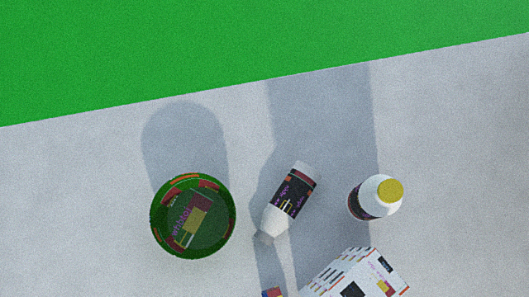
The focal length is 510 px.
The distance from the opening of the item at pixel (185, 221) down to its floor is 6.1cm.
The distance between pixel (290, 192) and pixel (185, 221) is 16.9cm.
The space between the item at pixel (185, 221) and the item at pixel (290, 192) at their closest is 3.3cm.
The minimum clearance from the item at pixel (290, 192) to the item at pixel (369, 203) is 4.9cm.
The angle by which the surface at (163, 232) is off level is 72 degrees.
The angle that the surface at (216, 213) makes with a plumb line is 90 degrees.
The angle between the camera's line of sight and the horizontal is 79 degrees.
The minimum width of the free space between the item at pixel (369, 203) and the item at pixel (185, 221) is 16.9cm.
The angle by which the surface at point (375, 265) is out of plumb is 90 degrees.
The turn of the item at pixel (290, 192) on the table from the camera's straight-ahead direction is 33 degrees.
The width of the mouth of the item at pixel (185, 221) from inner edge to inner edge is 12.2cm.
